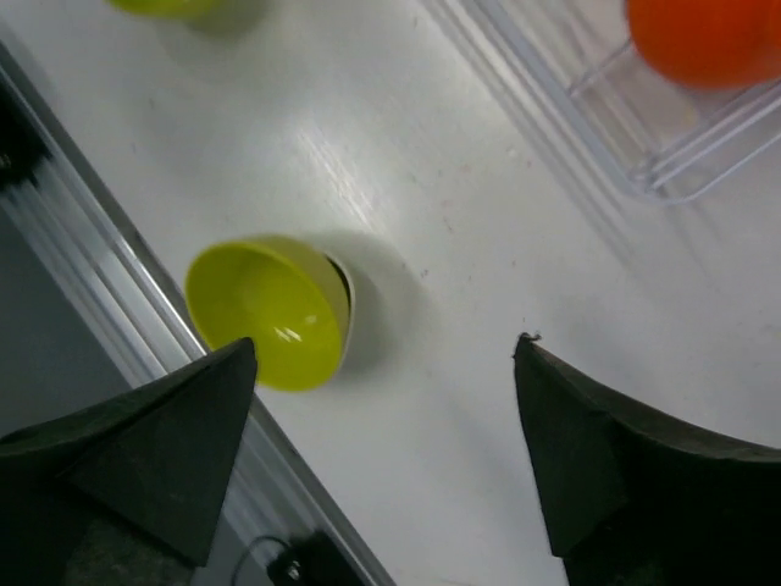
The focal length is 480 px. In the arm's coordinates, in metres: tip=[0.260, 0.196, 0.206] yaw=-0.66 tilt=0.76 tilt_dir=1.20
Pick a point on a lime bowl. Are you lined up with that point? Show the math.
Lime bowl: at (270, 289)
Where the gripper would land if it went straight down: (471, 275)
Error right in the picture ≈ -0.140 m
Error up in the picture ≈ -0.012 m
Picture right, in the arm's axes = (cos(yaw), sin(yaw)) = (cos(-0.66), sin(-0.66)) = (0.790, -0.613)
Picture up, in the arm's axes = (-sin(yaw), cos(yaw)) = (0.613, 0.790)
Move = error right * picture right + error up * picture up = -0.140 * (0.790, -0.613) + (-0.012) * (0.613, 0.790) = (-0.118, 0.076) m
New position = tip + move = (0.260, 0.196) + (-0.118, 0.076) = (0.142, 0.272) m
Distance to move = sqrt((-0.118)^2 + 0.076^2) = 0.140 m
Lined up (within 0.02 m)? 0.140 >= 0.02, so no
